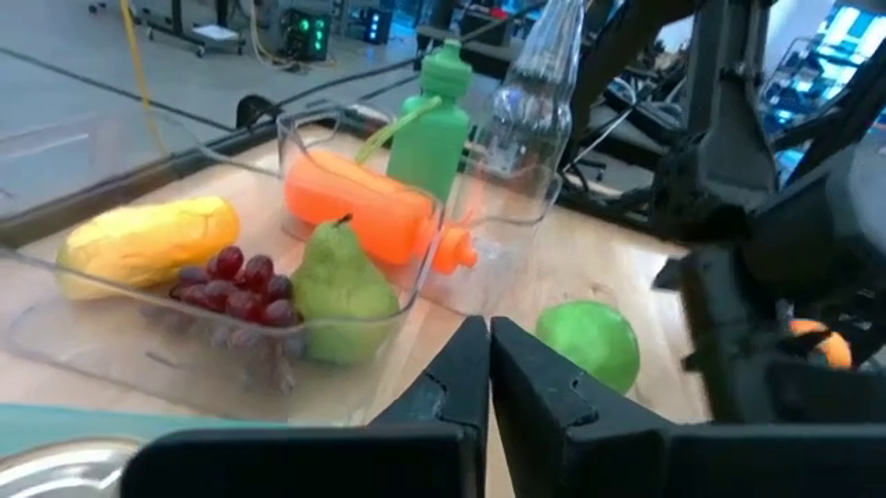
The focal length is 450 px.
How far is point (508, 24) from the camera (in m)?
1.058
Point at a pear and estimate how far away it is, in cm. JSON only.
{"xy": [339, 292], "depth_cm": 28.7}
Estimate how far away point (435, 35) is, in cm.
105.4
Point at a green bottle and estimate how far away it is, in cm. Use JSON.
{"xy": [432, 132], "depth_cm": 42.5}
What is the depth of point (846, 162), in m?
0.222
